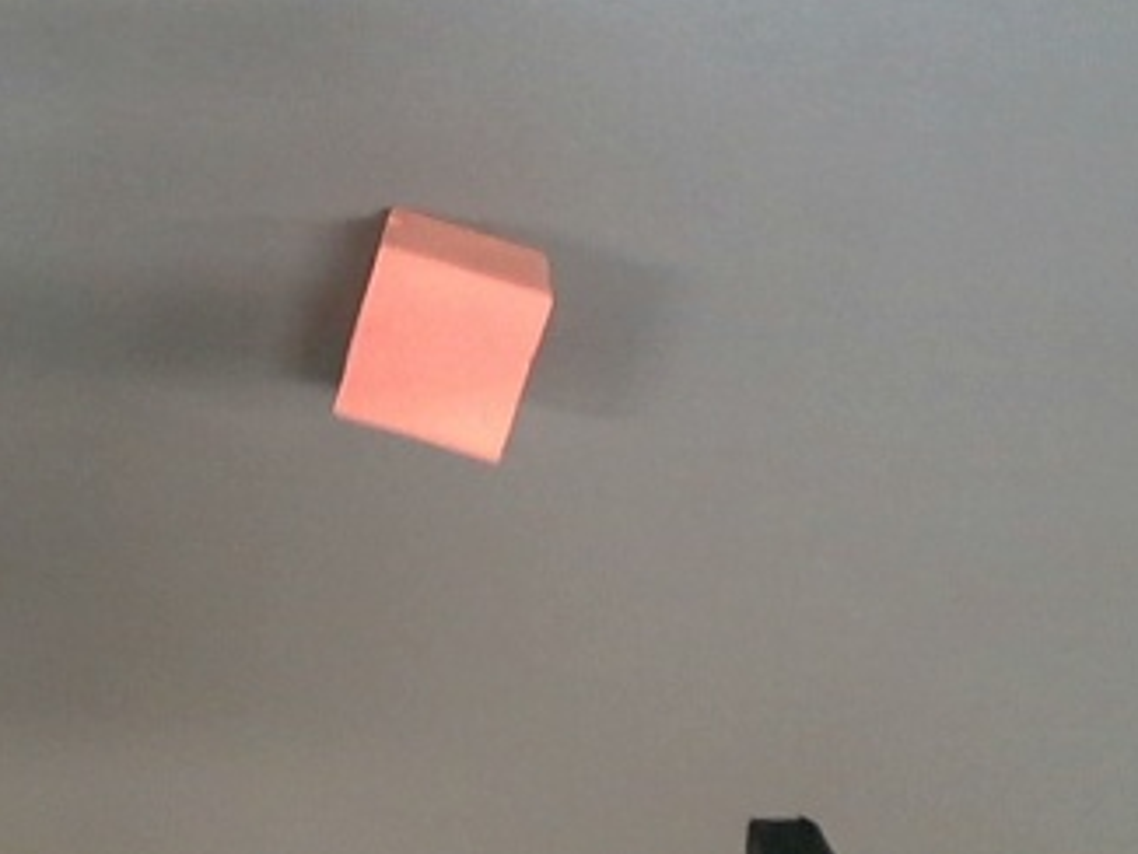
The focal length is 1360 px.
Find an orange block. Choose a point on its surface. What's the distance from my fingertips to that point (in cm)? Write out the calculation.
Where the fingertips would meet: at (350, 845), depth ≈ 16.4 cm
Orange block: at (456, 302), depth ≈ 43.6 cm
Forward = object depth - fingertip depth = 43.6 - 16.4 = 27.2 cm
Right of the fingertips ≈ 1.6 cm
Down from the fingertips ≈ -7.6 cm
Total distance = √(forward² + right² + down²) = √(27.2² + 1.6² + (-7.6)²) = 28.3 cm
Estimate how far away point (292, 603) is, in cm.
54.8
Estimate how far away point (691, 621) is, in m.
0.545
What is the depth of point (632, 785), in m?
0.570
